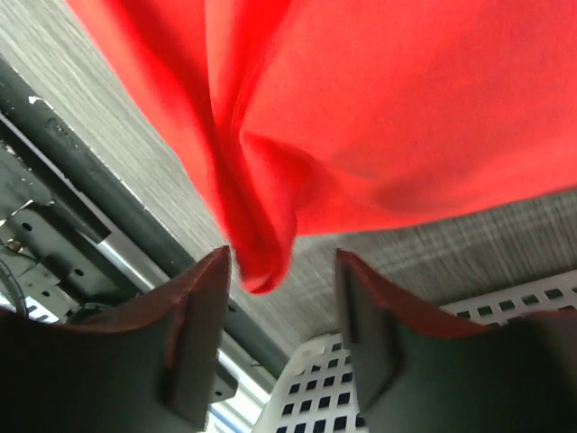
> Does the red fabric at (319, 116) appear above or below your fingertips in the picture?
The red fabric at (319, 116) appears above the fingertips in the picture.
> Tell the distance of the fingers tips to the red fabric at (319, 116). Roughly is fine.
6 centimeters from the fingertips.
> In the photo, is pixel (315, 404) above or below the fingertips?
Pixel (315, 404) appears below the fingertips in the photo.
